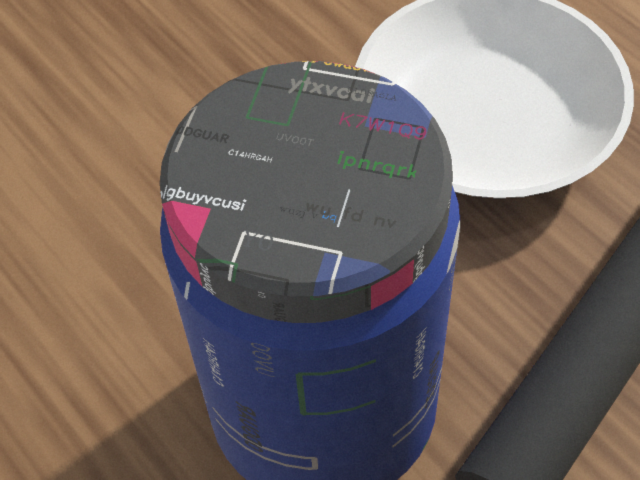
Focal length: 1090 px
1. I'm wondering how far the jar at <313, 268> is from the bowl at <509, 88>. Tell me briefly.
Around 7.9 in, point to point.
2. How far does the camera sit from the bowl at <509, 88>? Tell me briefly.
It's about 15.7 in away.
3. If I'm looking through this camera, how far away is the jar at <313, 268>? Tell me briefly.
The camera is 8.7 in from the jar at <313, 268>.
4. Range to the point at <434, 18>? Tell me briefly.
Looks like 16.0 in.
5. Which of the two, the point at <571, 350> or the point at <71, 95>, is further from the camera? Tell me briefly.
I think the point at <71, 95>.
